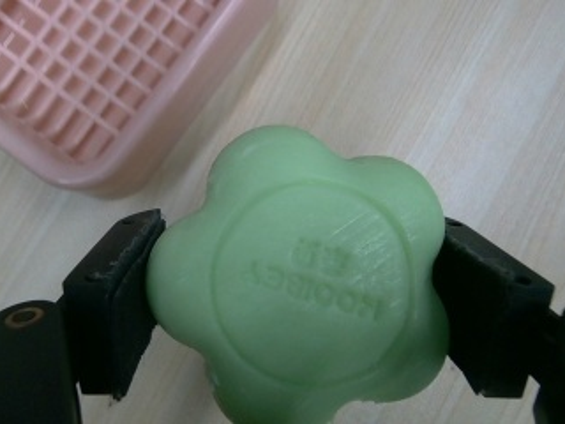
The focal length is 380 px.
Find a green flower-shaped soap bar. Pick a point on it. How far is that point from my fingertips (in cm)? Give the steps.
Where the fingertips would meet: pixel (285, 237), depth ≈ 11.4 cm
Green flower-shaped soap bar: pixel (290, 271), depth ≈ 7.3 cm
Forward = object depth − fingertip depth = 7.3 − 11.4 = -4.1 cm
Right of the fingertips ≈ -0.2 cm
Down from the fingertips ≈ 0.4 cm
Straight-line distance = √(forward² + right² + down²) = √((-4.1)² + (-0.2)² + 0.4²) = 4.1 cm
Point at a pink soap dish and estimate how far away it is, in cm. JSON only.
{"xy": [82, 78], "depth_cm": 14.5}
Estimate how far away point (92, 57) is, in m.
0.15
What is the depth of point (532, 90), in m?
0.16
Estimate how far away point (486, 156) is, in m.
0.16
